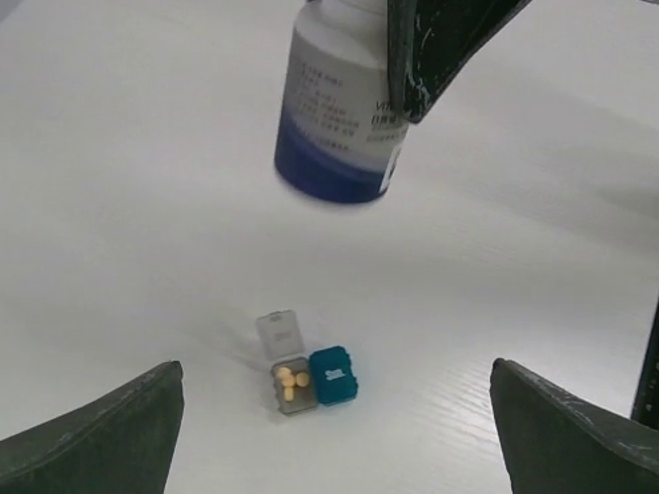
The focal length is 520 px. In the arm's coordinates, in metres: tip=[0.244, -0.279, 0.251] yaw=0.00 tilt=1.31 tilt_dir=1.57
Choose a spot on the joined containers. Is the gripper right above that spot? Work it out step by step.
Joined containers: pixel (310, 381)
Where the gripper would land: (354, 477)
Gap right in the picture ≈ -0.030 m
Gap up in the picture ≈ 0.067 m
Picture right, in the arm's axes = (cos(yaw), sin(yaw)) = (cos(0.00), sin(0.00)) = (1.000, 0.000)
Picture up, in the arm's axes = (-sin(yaw), cos(yaw)) = (0.000, 1.000)
Move = gap right * picture right + gap up * picture up = -0.030 * (1.000, 0.000) + 0.067 * (0.000, 1.000) = (-0.030, 0.067) m
Target = tip + move = (0.244, -0.279) + (-0.030, 0.067) = (0.214, -0.212) m
Length of the move = sqrt((-0.030)^2 + 0.067^2) = 0.073 m
Lined up (within 0.02 m)? 0.073 >= 0.02, so no
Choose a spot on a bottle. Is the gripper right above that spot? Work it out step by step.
Bottle: pixel (338, 115)
Where the gripper would land: (354, 477)
Gap right in the picture ≈ 0.001 m
Gap up in the picture ≈ 0.091 m
Picture right, in the arm's axes = (cos(yaw), sin(yaw)) = (cos(0.00), sin(0.00)) = (1.000, 0.000)
Picture up, in the arm's axes = (-sin(yaw), cos(yaw)) = (0.000, 1.000)
Move = gap right * picture right + gap up * picture up = 0.001 * (1.000, 0.000) + 0.091 * (0.000, 1.000) = (0.001, 0.091) m
Target = tip + move = (0.244, -0.279) + (0.001, 0.091) = (0.245, -0.188) m
Length of the move = sqrt(0.001^2 + 0.091^2) = 0.091 m
Lined up (within 0.02 m)? 0.091 >= 0.02, so no
